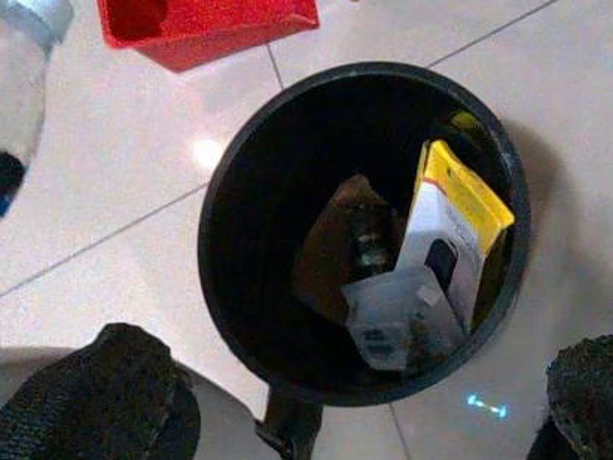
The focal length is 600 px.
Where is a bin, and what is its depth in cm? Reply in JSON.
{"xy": [363, 106], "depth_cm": 52.8}
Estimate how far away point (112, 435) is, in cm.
8.0
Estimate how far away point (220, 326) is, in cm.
47.4
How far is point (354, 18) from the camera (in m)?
0.67
